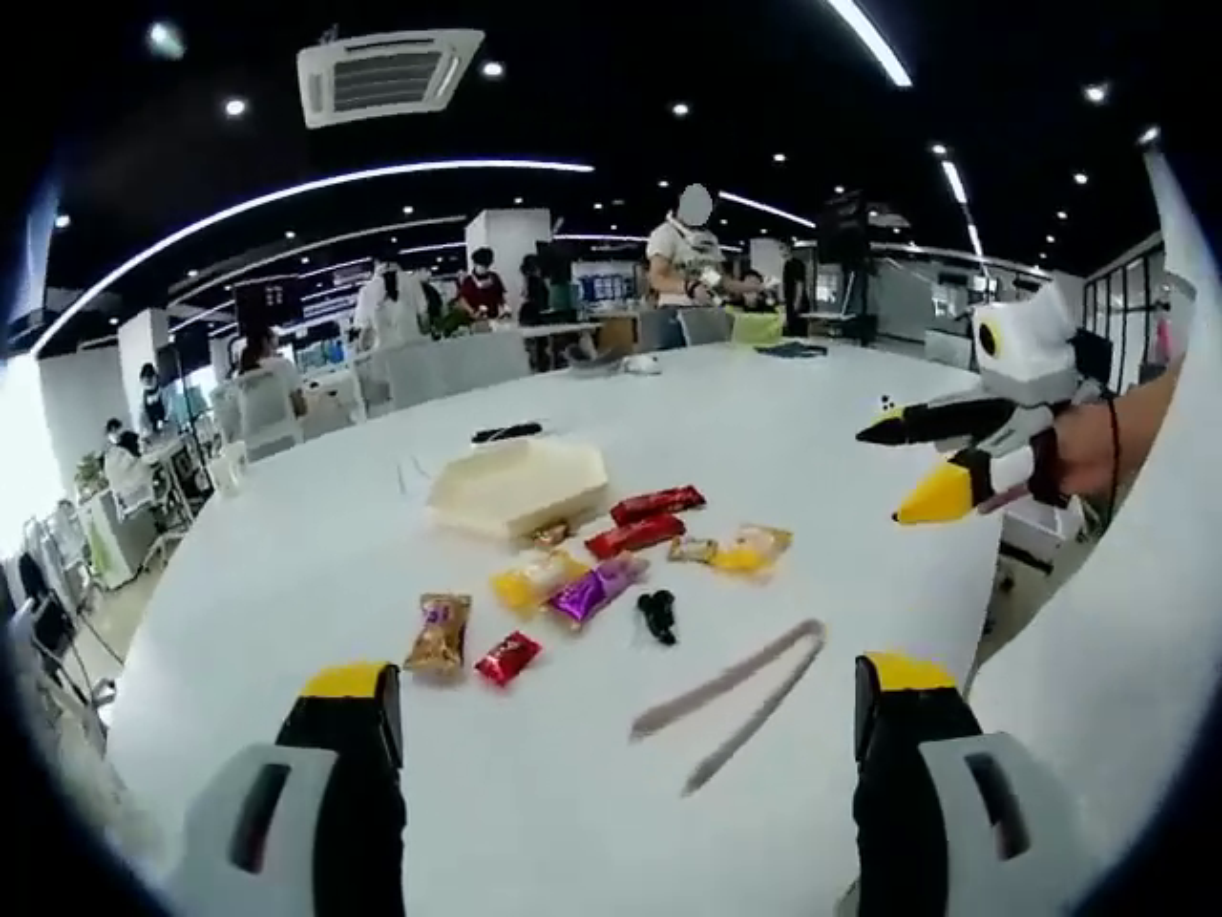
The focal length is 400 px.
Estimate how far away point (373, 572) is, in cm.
34.1
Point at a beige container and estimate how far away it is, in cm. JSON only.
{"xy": [503, 491], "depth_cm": 46.8}
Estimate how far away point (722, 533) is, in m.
0.369
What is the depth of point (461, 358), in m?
1.128
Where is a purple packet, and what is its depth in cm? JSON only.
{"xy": [604, 583], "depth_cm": 29.6}
